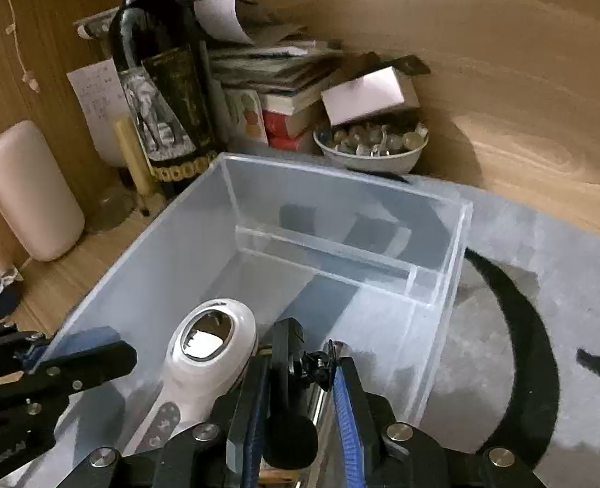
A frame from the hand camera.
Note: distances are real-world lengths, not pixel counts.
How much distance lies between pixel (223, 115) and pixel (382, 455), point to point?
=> 29.7 cm
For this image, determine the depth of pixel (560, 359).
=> 16.2 cm
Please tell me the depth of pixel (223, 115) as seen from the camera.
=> 29.3 cm
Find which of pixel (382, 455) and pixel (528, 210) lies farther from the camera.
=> pixel (528, 210)
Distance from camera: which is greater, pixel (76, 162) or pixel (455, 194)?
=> pixel (76, 162)
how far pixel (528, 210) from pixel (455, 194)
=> 7.6 cm
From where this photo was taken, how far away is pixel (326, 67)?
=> 28.3 cm
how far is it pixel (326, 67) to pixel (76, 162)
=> 31.5 cm
